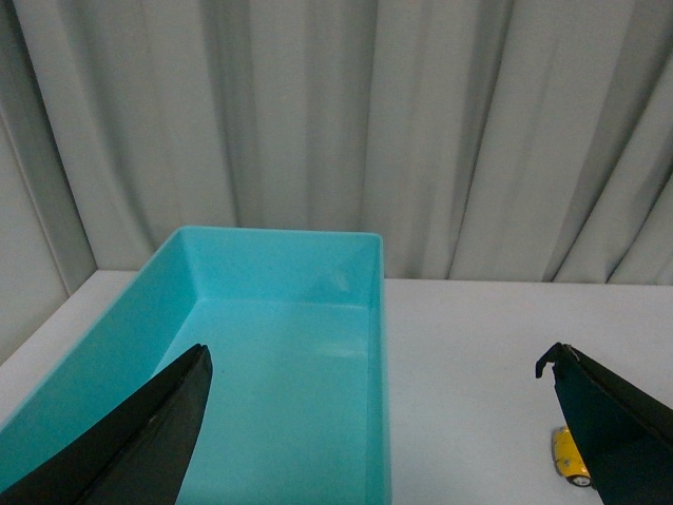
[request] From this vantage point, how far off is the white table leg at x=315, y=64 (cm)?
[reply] I can't find the white table leg in this picture.
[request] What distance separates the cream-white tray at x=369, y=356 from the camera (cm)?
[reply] I can't see the cream-white tray here.
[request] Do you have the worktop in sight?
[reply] Yes.
